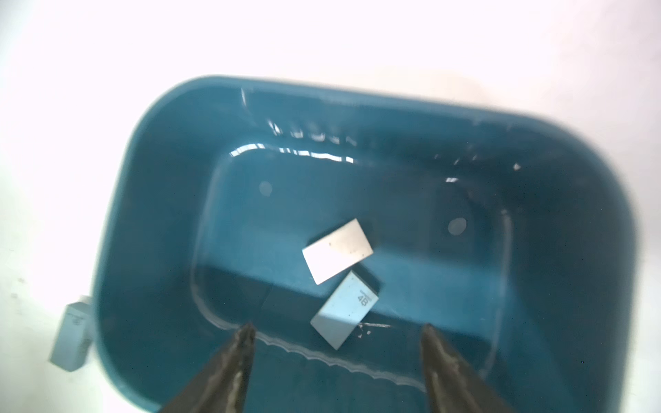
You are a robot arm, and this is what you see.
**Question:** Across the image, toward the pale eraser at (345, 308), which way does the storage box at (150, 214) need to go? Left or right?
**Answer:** right

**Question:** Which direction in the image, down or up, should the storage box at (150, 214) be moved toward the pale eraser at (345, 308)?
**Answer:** down

